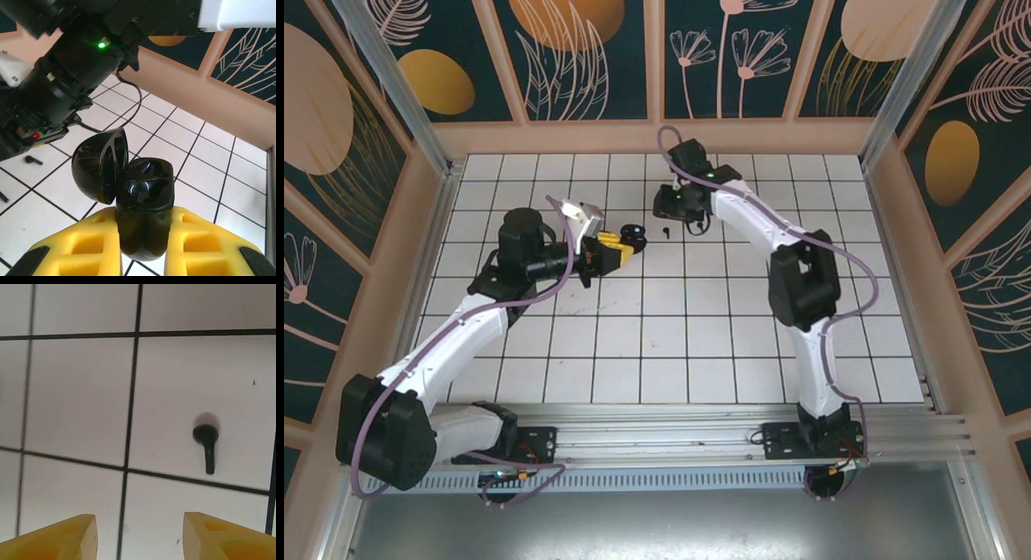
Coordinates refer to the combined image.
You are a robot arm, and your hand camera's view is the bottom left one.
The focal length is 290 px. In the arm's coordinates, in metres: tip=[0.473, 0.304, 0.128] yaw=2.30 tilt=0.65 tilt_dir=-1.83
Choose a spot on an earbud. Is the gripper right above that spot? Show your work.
Earbud: pixel (206, 443)
Where the gripper would land: (201, 481)
Error right in the image ≈ 0.006 m
Error up in the image ≈ 0.024 m
Image right, in the arm's axes = (cos(yaw), sin(yaw)) = (cos(2.30), sin(2.30)) = (-0.666, 0.746)
Image up, in the arm's axes = (-sin(yaw), cos(yaw)) = (-0.746, -0.666)
Move = error right × image right + error up × image up = 0.006 × (-0.666, 0.746) + 0.024 × (-0.746, -0.666) = (-0.022, -0.012) m
Target = tip + move = (0.473, 0.304) + (-0.022, -0.012) = (0.451, 0.292) m
Length of the move = √((-0.022)² + (-0.012)²) = 0.025 m
Lined up (within 0.02 m)? 0.025 ≥ 0.02, so no
